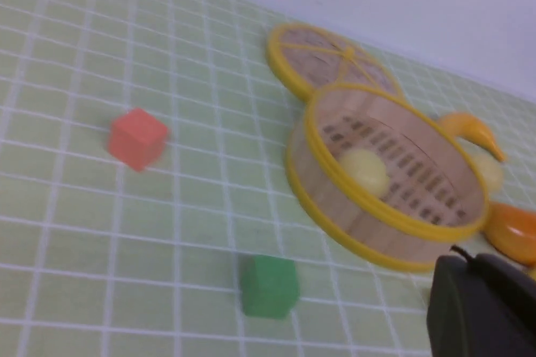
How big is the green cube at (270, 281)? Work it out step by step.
Real size ~ 4.8 cm
Edges: (270, 256), (270, 318)
Apparent size = 318 - 256 = 62 px
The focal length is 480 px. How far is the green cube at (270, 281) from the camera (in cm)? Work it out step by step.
Distance = focal length * real size / apparent size = 480 * 4.8 / 62 = 37.2 cm
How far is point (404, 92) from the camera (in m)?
0.800
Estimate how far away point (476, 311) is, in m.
0.091
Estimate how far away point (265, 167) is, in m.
0.513
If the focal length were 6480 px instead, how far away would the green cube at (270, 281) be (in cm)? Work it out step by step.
Distance = focal length * real size / apparent size = 6480 * 4.8 / 62 = 501.7 cm
